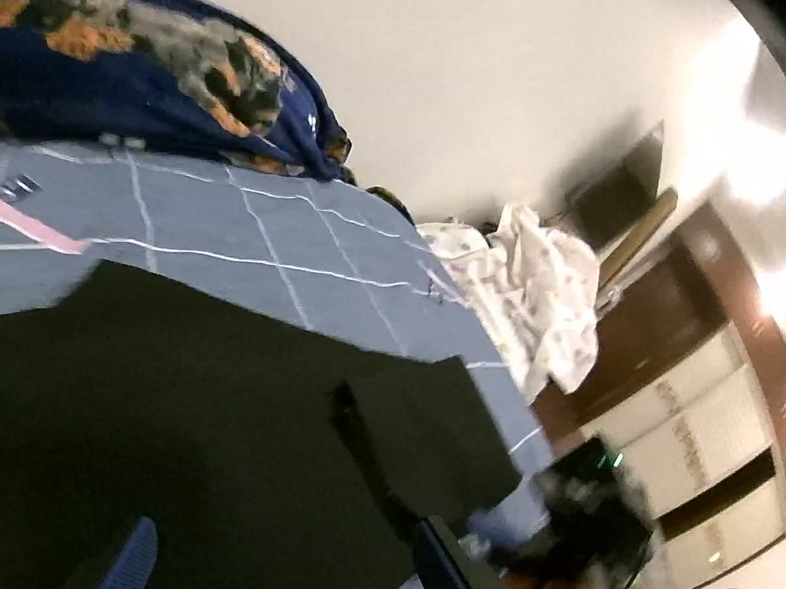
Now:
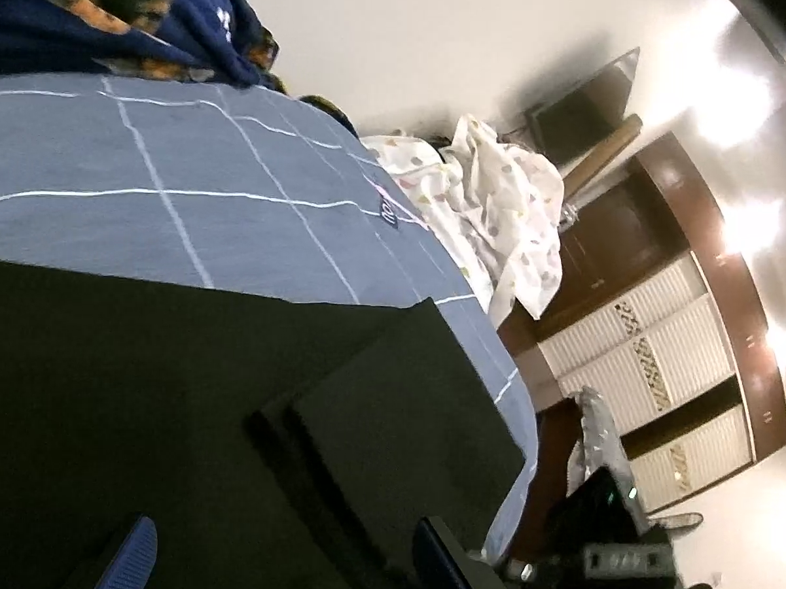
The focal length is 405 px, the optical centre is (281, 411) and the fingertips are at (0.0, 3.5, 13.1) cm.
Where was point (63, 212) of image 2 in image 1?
[218, 268]
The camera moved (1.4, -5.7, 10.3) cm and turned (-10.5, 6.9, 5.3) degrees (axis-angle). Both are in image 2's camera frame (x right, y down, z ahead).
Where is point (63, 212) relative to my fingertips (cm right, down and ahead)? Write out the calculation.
In image 1: (218, 268)
Lens distortion: too large to triangulate
Depth by eye ≈ 16.2 cm
Right of the camera ≈ -10.8 cm
Down from the camera ≈ -9.9 cm
Offset = (right, down, depth) − fingertips = (-10.8, -9.9, 16.2) − (0.0, 3.5, 13.1) = (-10.8, -13.4, 3.1) cm
Between the fingers? no
